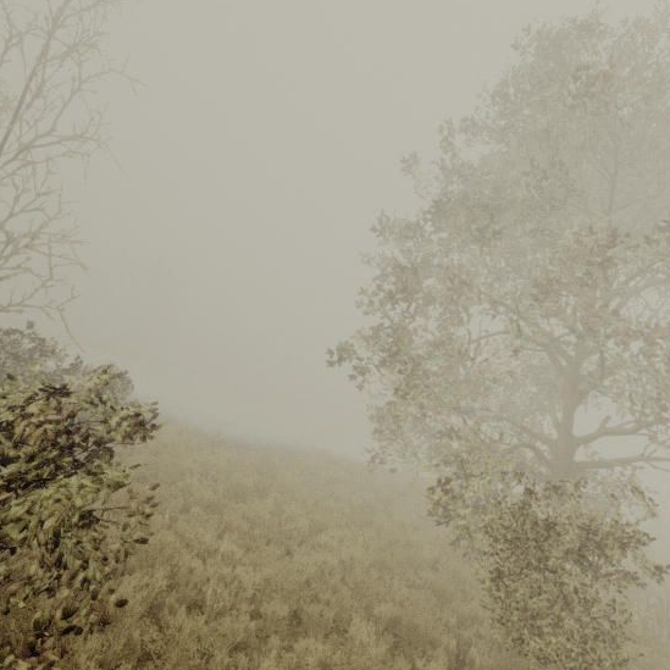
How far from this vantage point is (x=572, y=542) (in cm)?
550

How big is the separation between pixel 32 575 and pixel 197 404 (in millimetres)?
25551

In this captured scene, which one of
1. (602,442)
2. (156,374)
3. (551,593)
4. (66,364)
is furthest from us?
(602,442)

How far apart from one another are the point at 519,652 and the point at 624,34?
1301 cm

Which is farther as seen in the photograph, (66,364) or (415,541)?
(66,364)

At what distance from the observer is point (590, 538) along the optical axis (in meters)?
5.73

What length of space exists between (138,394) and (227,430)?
757 cm

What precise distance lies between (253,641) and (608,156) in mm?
13568

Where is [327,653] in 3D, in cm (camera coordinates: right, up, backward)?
(-10, -399, -512)

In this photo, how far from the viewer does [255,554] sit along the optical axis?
657cm

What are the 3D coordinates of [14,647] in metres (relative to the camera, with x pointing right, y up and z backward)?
(-3.40, -3.30, -4.30)

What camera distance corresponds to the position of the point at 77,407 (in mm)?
4957

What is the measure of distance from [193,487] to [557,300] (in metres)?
8.78

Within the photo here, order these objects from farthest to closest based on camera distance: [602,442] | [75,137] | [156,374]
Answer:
[602,442], [156,374], [75,137]

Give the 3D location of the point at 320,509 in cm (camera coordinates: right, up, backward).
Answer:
(-35, -406, -935)

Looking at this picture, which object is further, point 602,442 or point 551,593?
point 602,442

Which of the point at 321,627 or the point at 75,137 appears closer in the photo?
the point at 321,627

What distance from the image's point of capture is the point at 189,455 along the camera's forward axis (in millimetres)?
11554

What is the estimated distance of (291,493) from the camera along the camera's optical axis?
10810 mm

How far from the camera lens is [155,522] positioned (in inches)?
264

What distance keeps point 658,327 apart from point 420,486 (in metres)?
11.6
